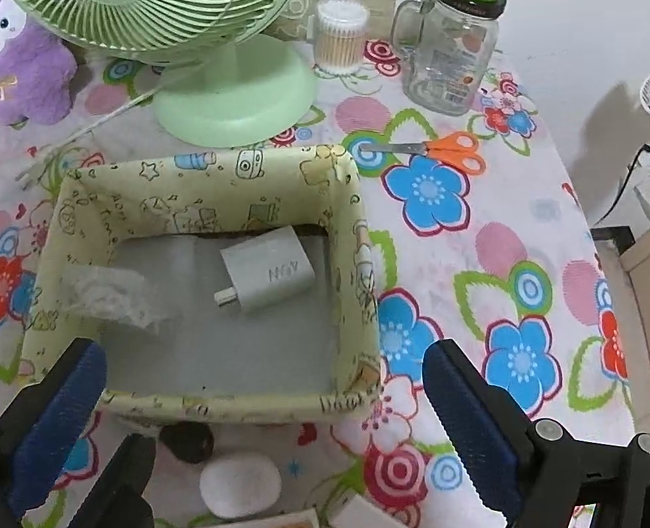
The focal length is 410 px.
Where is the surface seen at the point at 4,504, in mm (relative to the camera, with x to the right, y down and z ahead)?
(-52, 44, 44)

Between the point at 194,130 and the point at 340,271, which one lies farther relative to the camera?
the point at 194,130

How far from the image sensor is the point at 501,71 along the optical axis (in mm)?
450

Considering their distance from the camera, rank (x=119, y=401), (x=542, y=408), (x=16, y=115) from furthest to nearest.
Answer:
(x=16, y=115), (x=542, y=408), (x=119, y=401)

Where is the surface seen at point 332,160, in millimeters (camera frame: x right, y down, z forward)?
(6, -64, 250)

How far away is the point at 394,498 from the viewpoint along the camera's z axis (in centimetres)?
25.3

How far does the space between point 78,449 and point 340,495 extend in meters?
0.20

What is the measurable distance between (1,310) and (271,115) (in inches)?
12.58

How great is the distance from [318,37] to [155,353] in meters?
0.35

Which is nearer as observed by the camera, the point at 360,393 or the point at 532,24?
the point at 360,393

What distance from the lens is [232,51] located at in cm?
34.5

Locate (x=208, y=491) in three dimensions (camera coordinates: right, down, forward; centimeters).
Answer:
(-7.1, 15.4, 23.3)

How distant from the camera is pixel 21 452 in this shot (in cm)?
5.8

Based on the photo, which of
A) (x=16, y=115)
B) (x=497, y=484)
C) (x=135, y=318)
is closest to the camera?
(x=497, y=484)

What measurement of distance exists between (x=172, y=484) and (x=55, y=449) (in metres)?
0.21

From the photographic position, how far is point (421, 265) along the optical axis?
1.078 feet

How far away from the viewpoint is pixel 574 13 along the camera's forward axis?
0.42m

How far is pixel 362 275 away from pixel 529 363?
0.19 m

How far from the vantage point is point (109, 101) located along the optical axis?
1.276 ft

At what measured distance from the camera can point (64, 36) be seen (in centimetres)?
21.2

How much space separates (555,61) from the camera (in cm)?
50.7

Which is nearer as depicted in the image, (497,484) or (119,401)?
(497,484)

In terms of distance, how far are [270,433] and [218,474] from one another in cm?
4.8
